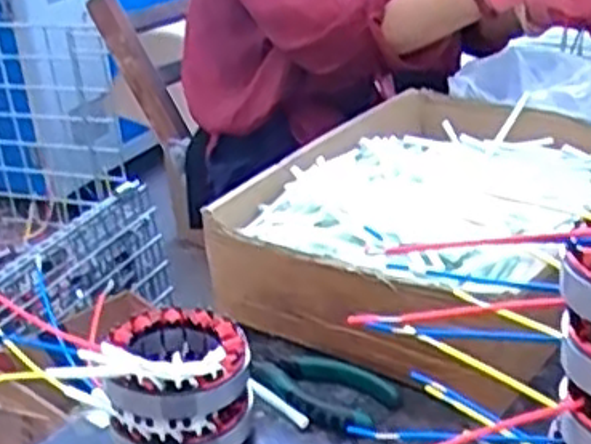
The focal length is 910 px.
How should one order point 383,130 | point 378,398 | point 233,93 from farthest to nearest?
point 233,93 > point 383,130 > point 378,398

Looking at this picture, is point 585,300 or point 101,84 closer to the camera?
point 585,300

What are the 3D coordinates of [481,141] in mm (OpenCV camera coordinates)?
(165, -71, 804)

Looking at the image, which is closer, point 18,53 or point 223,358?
point 223,358

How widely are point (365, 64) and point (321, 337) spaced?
403 mm

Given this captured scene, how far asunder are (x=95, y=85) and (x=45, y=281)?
320 mm

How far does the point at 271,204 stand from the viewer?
683 mm

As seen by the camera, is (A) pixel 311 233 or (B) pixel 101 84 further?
(B) pixel 101 84

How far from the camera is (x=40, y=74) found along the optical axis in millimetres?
1459

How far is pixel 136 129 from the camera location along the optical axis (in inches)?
78.27

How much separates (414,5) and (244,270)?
387 mm

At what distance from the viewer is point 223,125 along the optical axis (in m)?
1.142

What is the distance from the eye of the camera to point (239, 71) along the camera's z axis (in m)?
1.094

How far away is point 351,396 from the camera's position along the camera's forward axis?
0.590 metres

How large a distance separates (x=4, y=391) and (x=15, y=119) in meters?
0.555

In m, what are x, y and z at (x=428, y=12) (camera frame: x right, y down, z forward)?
(0.134, -0.211, 0.911)

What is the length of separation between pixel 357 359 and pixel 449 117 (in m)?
0.303

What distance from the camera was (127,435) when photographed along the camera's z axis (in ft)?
1.741

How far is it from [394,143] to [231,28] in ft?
1.140

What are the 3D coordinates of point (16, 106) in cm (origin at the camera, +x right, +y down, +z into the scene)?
(-45.7, -18.9, 148.7)

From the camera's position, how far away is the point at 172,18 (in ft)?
4.519

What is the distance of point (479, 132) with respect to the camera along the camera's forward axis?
81.3 centimetres

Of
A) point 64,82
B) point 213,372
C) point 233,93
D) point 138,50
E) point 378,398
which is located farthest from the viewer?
point 64,82
